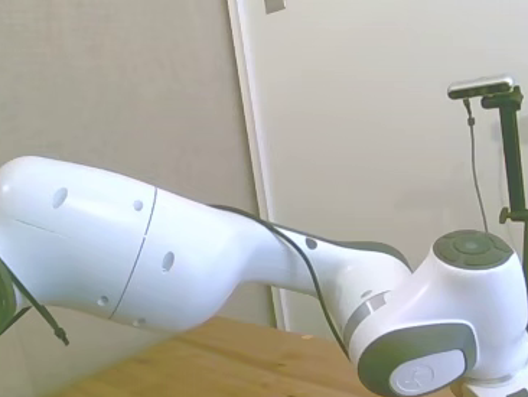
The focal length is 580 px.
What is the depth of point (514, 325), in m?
0.516
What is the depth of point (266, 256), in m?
0.544
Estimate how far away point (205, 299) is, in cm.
42.6
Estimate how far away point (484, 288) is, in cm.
49.1
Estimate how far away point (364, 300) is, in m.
0.540
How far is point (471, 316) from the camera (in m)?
0.504
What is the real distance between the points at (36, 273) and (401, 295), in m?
0.297
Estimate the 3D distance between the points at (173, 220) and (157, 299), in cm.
5.8
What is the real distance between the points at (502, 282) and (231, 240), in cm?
23.4
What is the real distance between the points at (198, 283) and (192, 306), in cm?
1.9
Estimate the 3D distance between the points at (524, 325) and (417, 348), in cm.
11.2
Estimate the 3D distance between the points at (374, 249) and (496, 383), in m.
0.178
